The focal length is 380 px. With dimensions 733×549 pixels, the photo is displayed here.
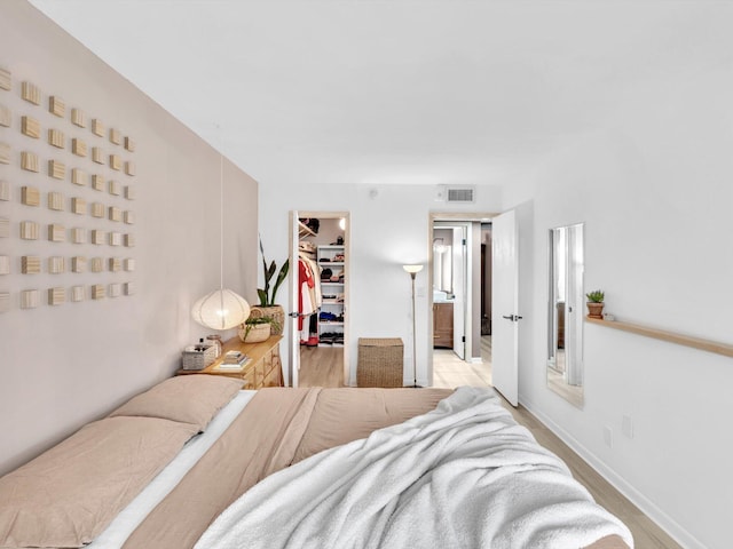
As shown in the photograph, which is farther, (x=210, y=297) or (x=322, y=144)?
(x=322, y=144)

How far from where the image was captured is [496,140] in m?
2.99

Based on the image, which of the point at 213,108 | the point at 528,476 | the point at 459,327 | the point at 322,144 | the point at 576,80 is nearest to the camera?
the point at 528,476

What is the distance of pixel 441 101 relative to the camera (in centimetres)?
230

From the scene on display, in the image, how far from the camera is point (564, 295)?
332 centimetres

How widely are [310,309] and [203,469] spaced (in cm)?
398

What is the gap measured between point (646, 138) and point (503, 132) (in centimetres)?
88

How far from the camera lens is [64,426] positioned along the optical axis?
1612 millimetres

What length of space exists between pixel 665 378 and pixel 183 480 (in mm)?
2481

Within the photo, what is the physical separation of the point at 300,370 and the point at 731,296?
4561 millimetres

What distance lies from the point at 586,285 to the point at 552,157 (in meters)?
1.21

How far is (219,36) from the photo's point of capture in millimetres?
1671

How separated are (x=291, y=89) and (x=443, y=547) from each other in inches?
87.2

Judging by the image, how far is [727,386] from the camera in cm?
180

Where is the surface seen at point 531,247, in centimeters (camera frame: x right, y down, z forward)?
(169, -27, 392)

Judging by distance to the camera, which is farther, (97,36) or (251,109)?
(251,109)

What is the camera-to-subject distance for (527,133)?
2.85m

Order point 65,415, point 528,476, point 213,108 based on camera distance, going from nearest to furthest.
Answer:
point 528,476 → point 65,415 → point 213,108

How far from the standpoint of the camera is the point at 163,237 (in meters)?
2.38

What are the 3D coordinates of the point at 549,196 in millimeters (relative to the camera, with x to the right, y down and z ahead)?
(1659, -713, 3486)

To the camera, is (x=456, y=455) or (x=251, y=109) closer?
(x=456, y=455)

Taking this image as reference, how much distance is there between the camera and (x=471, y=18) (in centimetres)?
154

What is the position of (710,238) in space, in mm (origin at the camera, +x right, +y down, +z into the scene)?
(1700, -178, 1896)
